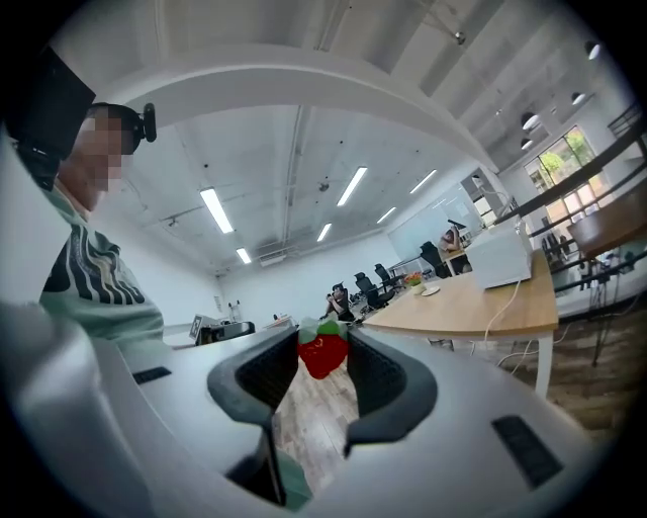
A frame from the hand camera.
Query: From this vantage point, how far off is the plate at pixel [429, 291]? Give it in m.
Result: The depth is 1.10 m.
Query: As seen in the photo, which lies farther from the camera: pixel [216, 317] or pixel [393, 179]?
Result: I think pixel [393, 179].
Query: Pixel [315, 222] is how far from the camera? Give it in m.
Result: It's about 5.84 m away.
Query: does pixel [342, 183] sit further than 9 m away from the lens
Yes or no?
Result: no
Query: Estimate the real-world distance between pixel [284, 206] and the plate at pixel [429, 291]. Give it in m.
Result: I get 3.55 m.
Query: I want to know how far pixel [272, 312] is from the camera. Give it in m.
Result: Maybe 5.33 m.
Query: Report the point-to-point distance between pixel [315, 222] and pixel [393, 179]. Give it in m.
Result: My estimate is 3.40 m.
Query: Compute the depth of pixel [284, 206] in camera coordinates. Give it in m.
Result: I'd estimate 3.70 m.
